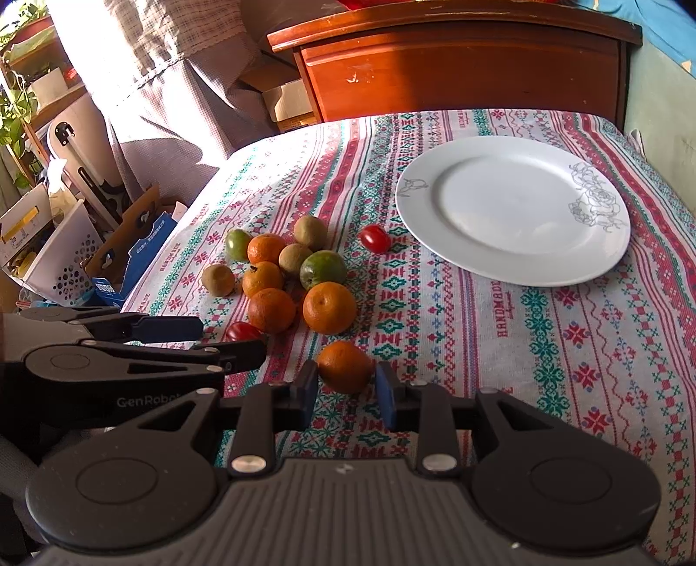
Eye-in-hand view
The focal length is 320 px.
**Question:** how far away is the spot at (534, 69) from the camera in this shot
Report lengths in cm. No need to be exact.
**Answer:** 28 cm

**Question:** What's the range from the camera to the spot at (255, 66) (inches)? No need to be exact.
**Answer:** 23 in

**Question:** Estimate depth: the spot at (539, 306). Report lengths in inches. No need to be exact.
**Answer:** 7 in

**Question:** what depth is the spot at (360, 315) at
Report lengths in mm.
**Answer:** 211 mm

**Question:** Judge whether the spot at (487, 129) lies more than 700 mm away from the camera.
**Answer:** no

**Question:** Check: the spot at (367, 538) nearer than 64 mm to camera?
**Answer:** yes

